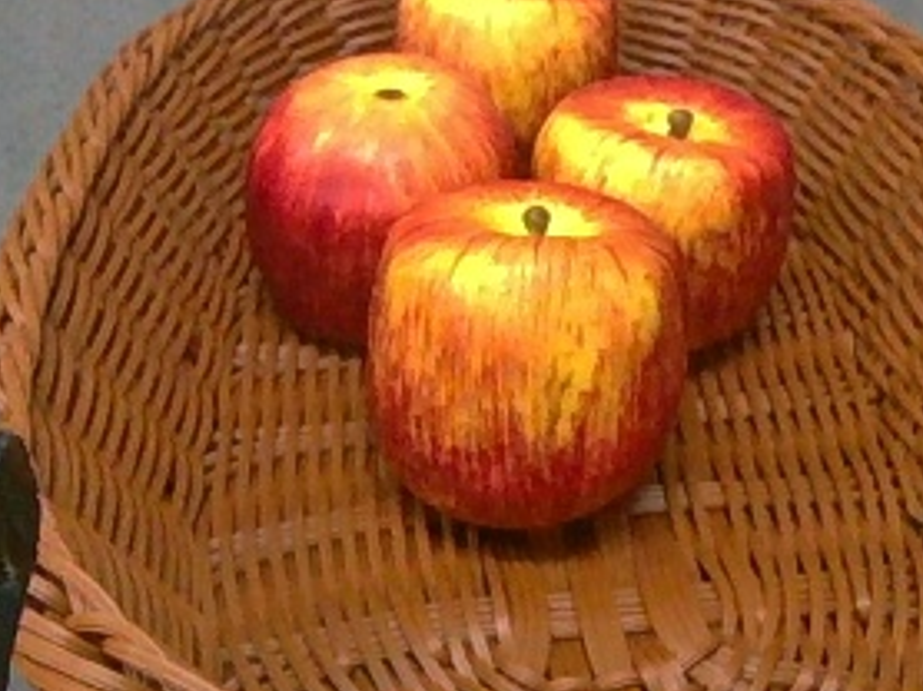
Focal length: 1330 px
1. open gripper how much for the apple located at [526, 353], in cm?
It measures about 6.5cm.
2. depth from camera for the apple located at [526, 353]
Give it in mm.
It's roughly 252mm from the lens.
